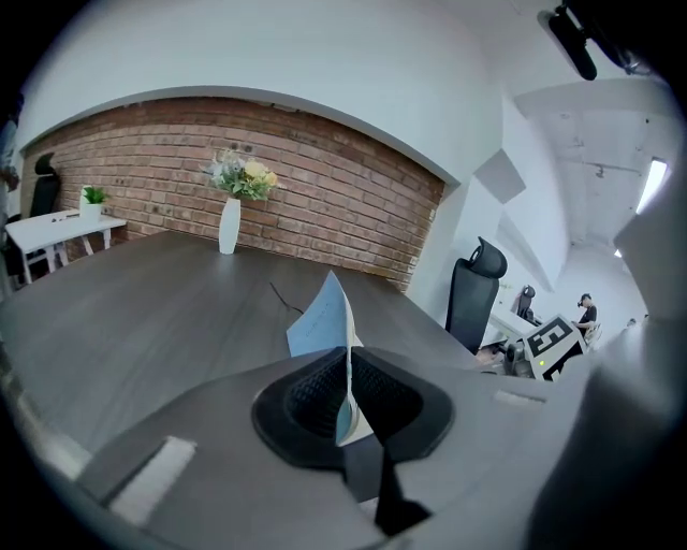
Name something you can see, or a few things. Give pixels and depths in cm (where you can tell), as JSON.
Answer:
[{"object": "upright blue cover", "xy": [320, 326]}, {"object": "vase", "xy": [230, 225], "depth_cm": 50.8}]

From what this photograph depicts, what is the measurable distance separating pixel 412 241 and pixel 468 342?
651 millimetres

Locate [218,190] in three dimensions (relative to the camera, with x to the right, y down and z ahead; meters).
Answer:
(-0.568, -0.368, 0.573)

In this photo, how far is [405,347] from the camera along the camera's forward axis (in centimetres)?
35.9

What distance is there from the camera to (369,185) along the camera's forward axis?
74.1cm

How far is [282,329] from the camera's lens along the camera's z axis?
298mm

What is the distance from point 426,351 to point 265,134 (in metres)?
0.997

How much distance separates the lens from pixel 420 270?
94.4cm

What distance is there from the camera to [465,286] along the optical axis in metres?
0.665

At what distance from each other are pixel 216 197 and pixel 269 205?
10.20 inches

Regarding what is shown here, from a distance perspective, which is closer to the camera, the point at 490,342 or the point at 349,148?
the point at 349,148

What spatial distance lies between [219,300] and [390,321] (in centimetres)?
44.7

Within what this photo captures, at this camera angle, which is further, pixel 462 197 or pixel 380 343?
pixel 462 197

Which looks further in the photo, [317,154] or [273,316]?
[317,154]

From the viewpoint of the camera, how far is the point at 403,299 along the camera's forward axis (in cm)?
67.8

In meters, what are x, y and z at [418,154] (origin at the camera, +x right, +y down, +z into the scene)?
(0.341, -0.555, 0.624)

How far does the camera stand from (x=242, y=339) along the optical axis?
0.235 m

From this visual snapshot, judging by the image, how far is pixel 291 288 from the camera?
468 mm
